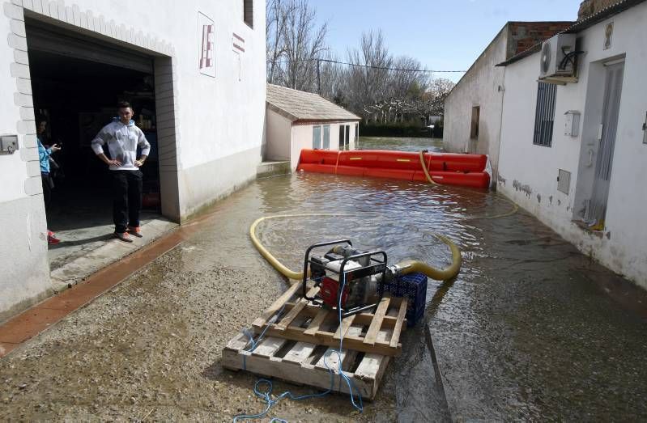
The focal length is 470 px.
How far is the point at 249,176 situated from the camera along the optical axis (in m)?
13.7

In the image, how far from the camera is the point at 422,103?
5229cm

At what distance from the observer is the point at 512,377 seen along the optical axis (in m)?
3.74

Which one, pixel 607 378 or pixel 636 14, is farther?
pixel 636 14

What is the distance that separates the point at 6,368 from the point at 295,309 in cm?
238

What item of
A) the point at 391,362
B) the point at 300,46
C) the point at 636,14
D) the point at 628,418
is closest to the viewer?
the point at 628,418

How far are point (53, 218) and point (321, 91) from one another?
1754 inches

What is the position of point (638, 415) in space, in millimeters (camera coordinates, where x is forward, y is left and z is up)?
(3249, -2190, -1419)

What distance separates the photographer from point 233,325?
4.58 meters

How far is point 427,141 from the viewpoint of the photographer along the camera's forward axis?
38112 millimetres

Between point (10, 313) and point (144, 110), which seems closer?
point (10, 313)

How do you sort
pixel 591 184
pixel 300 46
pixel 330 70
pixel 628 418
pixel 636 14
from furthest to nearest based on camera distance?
pixel 330 70, pixel 300 46, pixel 591 184, pixel 636 14, pixel 628 418

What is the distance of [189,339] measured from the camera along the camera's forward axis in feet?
14.0

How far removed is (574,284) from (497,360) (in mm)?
2433

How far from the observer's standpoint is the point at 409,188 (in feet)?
44.7

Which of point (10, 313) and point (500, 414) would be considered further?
point (10, 313)

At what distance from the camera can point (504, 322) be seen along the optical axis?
186 inches

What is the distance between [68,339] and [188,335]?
1.05 m

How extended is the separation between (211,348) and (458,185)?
36.7ft

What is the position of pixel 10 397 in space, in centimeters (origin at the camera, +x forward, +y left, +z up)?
(335, 223, -133)

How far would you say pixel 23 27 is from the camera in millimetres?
4602

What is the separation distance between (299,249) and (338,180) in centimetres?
806

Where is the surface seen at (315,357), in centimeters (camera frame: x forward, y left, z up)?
(382, 7, -120)
